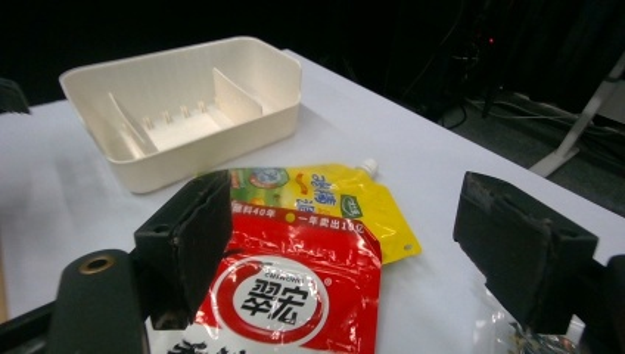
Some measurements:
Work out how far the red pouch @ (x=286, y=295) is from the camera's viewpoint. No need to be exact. approx. 24 cm
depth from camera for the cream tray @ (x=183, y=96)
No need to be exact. approx. 43 cm
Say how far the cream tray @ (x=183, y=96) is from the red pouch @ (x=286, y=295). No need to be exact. approx. 32 cm
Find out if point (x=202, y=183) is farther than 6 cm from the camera yes
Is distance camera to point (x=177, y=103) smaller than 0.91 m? yes
